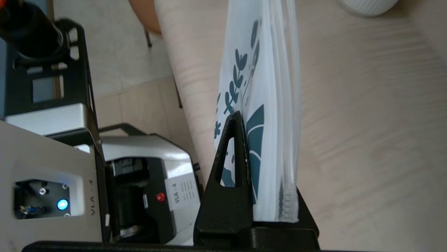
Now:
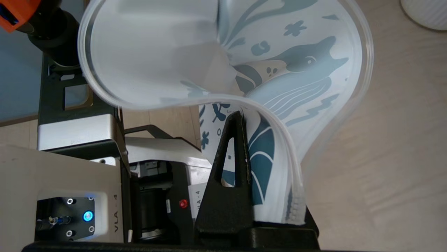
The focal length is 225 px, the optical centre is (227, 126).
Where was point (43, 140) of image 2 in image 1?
hidden
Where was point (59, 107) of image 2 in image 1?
[27, 99]
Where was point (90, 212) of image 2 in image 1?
[64, 201]
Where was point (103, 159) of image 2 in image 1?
[77, 147]
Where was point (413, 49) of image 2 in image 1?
[349, 32]
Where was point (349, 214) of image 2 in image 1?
[302, 164]
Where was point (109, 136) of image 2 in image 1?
[83, 125]
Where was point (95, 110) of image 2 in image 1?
[66, 100]
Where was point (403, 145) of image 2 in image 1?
[343, 107]
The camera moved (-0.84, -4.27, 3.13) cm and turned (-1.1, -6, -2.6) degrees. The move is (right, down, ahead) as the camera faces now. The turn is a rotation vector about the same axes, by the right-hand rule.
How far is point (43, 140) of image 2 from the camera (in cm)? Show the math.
Same point in image 1: hidden, so can't triangulate
Estimated depth: about 42.7 cm
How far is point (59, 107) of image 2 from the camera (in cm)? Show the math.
Same point in image 1: (27, 99)
Lens distortion: too large to triangulate
Estimated depth: about 45.6 cm
